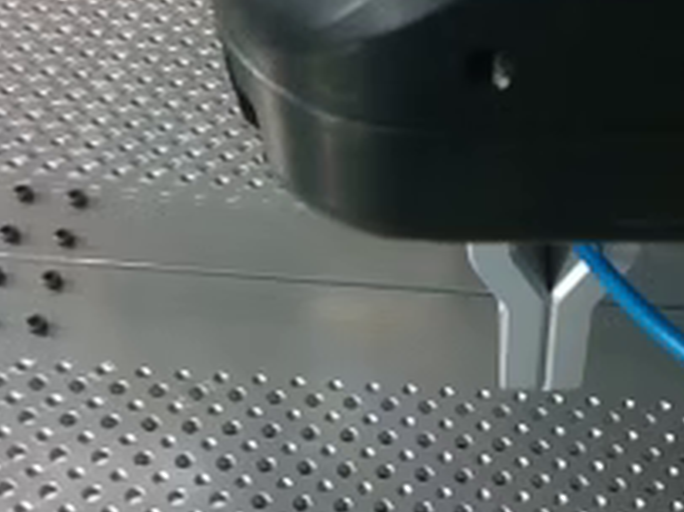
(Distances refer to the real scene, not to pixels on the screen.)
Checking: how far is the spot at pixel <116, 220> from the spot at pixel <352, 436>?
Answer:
8 inches.
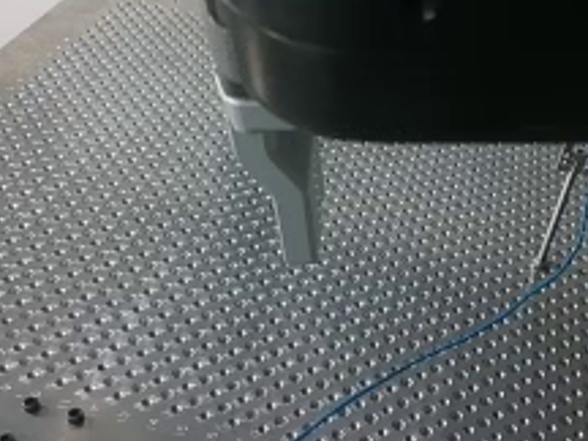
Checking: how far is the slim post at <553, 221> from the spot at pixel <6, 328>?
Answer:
18 inches.
